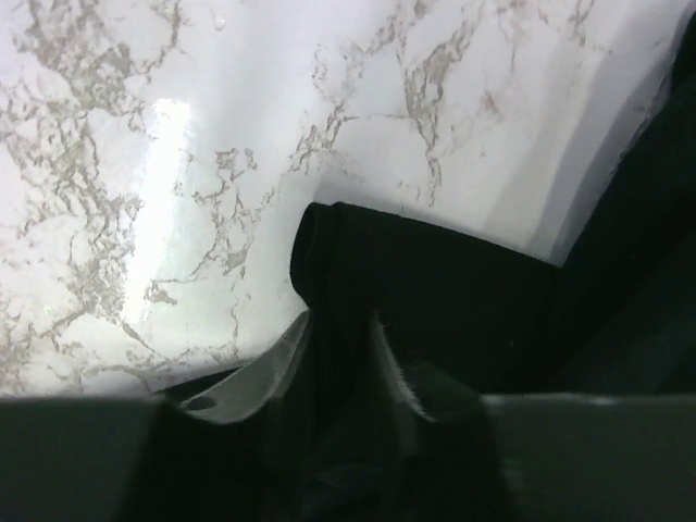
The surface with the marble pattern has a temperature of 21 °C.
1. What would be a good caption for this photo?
A gripper reaches toward dark fabric lying on a marble-patterned surface.
2. Distance between the black cloth located at (435,295) and the surface at (339,471) please
approx. 75 millimeters
3. Looking at this photo, what's the depth of the surface at (85,101)?
approx. 120 millimeters
4. Guess how far the surface at (339,471) is from the lens.
approx. 156 millimeters
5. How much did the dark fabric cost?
The photo doesn't show a price, so I can't tell what the fabric cost.
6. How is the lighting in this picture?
The pale surface is brightly lit with a glare streak on the left, while the lower part of the picture is very dark.
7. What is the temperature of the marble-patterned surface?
The marble-patterned surface is at 21 °C.
8. I need to know: is the black cloth located at (435,295) over 59 millimeters from the camera?
yes
